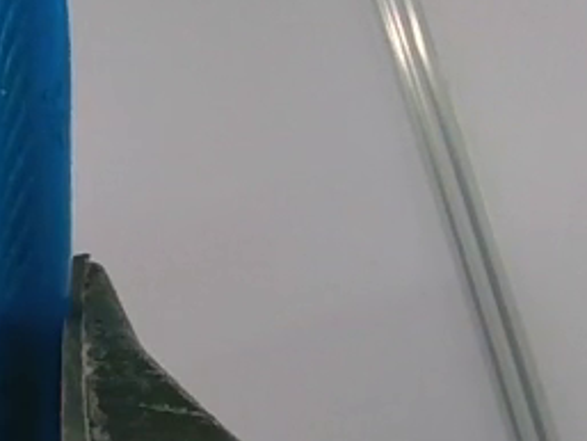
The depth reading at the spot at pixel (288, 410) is 93 cm.
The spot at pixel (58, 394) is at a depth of 9 cm.
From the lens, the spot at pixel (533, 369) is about 103 cm away.
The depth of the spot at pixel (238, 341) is 92 cm.
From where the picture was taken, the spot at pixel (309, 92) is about 99 cm away.
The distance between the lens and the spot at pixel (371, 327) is 98 cm.
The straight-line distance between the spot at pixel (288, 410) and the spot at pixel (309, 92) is 30 cm.
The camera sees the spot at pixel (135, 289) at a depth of 88 cm.
